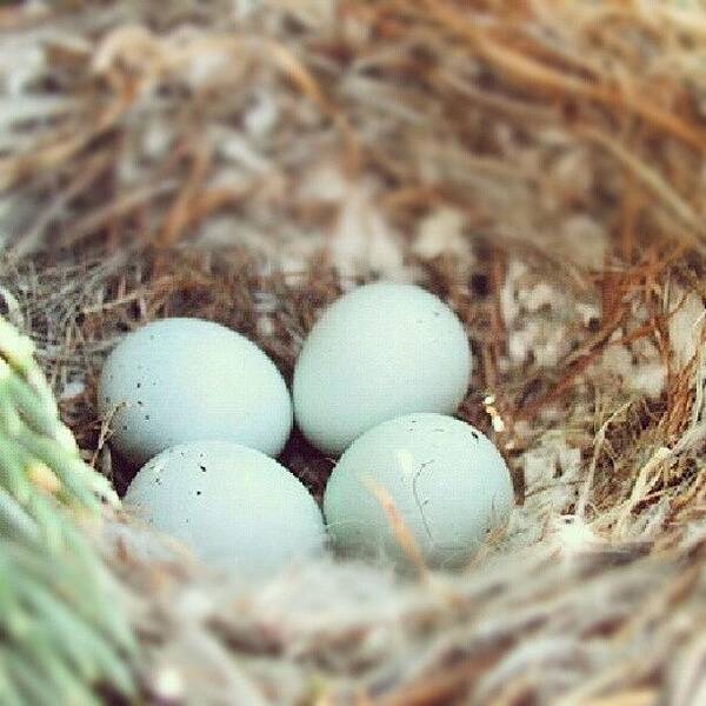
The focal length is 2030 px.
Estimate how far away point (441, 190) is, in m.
0.169
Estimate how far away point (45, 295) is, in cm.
19.5
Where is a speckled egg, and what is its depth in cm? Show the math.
Location: (228, 507)
Edges: (137, 474), (322, 540)
Apparent span = sqrt((322 - 137)**2 + (540 - 474)**2) = 196 px
True span ~ 1.7 cm
Distance from the camera = focal length * true span / apparent span = 2030 * 1.7 / 196 = 17.6 cm
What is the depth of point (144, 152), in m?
0.165
